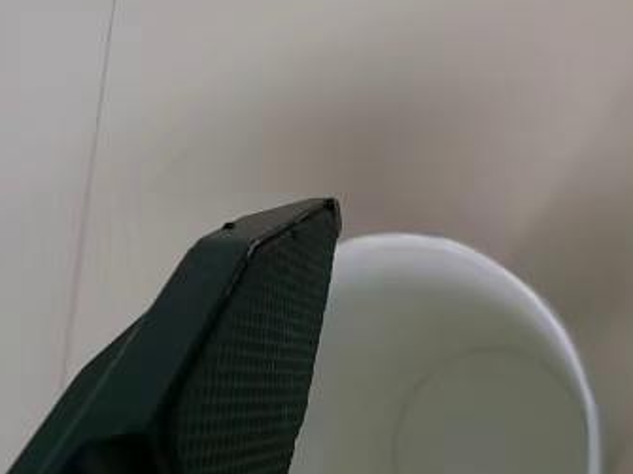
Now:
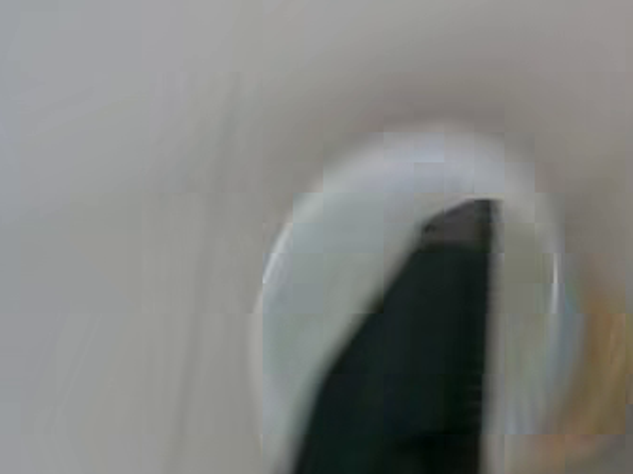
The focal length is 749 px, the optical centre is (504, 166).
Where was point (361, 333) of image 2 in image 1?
on the gripper
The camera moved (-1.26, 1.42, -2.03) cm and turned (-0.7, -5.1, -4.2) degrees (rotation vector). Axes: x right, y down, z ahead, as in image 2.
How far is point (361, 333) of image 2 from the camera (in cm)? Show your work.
In image 1: it moves with the camera, so can't triangulate
Depth: about 7.1 cm
